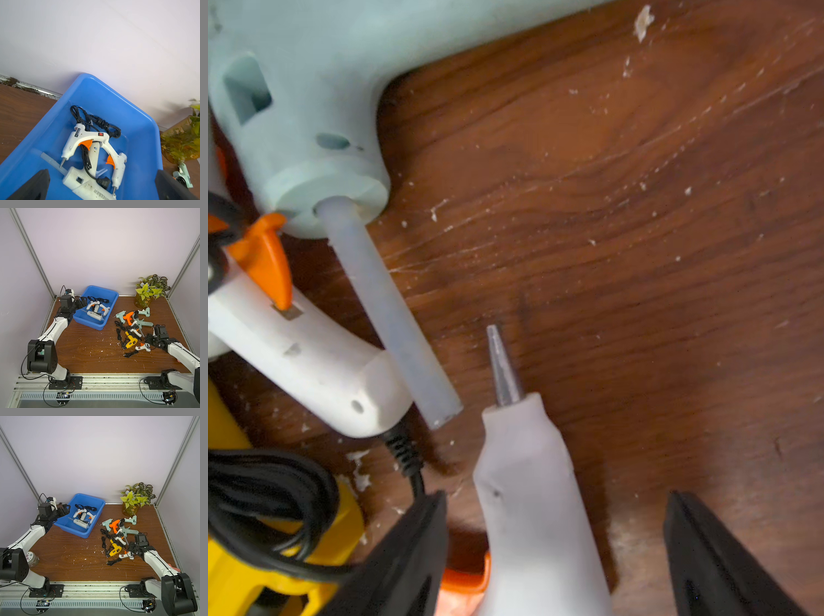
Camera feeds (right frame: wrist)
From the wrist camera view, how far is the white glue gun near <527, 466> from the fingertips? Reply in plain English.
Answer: The fingertips are 2 centimetres from the white glue gun near <527, 466>.
